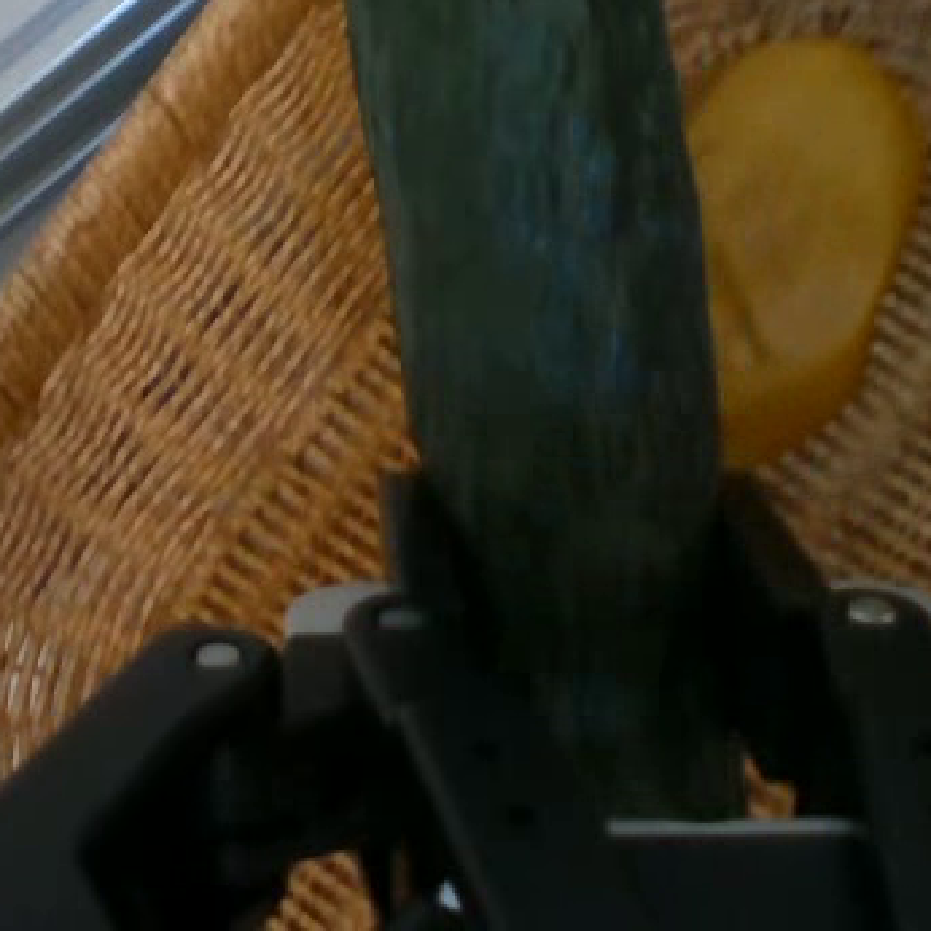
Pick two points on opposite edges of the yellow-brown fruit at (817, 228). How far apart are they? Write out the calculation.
Actual span ~ 7.5 cm
Opposite edges: (796, 41), (838, 413)
Span in the image = sqrt((838 - 796)**2 + (413 - 41)**2) = 374 px
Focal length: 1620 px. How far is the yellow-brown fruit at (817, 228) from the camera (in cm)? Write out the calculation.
Depth = focal length * actual span / span in the image = 1620 * 7.5 / 374 = 32.5 cm
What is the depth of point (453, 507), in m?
0.16
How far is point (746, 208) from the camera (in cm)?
31.5
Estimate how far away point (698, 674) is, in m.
0.16
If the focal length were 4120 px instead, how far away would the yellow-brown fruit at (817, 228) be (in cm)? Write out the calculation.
Depth = focal length * actual span / span in the image = 4120 * 7.5 / 374 = 82.6 cm
